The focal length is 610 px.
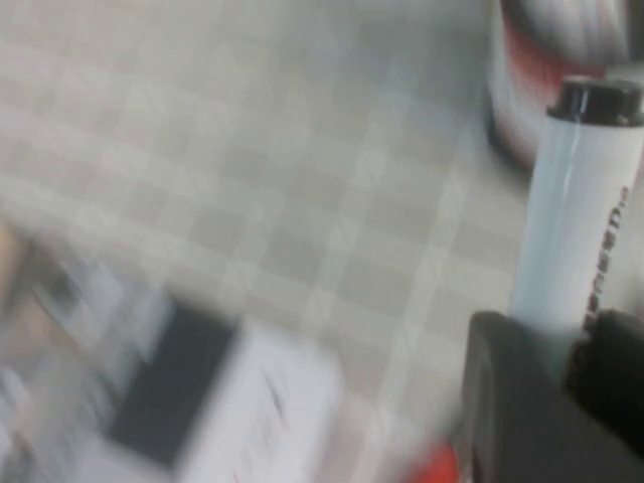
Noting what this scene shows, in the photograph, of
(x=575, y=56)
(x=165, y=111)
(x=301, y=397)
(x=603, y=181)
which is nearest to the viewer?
(x=603, y=181)

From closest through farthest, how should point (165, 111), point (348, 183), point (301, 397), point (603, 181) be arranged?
point (603, 181)
point (301, 397)
point (348, 183)
point (165, 111)

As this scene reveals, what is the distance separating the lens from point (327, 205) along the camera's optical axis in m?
0.345

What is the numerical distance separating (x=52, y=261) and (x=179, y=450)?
0.139m

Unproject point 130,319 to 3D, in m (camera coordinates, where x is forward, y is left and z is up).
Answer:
(0.337, 0.101, -0.040)

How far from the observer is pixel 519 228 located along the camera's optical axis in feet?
1.052

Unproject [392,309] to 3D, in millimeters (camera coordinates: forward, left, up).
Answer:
(316, -41, -32)

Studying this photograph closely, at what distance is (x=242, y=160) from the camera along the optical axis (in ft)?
1.206

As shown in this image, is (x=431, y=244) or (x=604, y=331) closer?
(x=604, y=331)

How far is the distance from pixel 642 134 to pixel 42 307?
0.329m

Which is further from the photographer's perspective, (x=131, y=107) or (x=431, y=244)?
(x=131, y=107)

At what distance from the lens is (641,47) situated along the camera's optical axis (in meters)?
0.231

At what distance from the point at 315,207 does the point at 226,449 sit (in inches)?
5.41

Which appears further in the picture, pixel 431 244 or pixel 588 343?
pixel 431 244

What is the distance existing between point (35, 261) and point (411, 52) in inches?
10.11

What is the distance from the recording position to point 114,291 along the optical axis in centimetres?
34.6

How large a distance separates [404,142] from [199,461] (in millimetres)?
204

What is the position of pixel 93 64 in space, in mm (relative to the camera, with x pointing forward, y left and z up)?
(419, 151, 125)

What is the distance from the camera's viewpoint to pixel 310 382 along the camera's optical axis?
1.005 feet

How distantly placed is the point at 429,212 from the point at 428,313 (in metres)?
0.057

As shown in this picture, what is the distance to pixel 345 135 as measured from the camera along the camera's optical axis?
360 mm

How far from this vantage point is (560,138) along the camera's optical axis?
0.103 metres

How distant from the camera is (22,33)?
0.441 meters
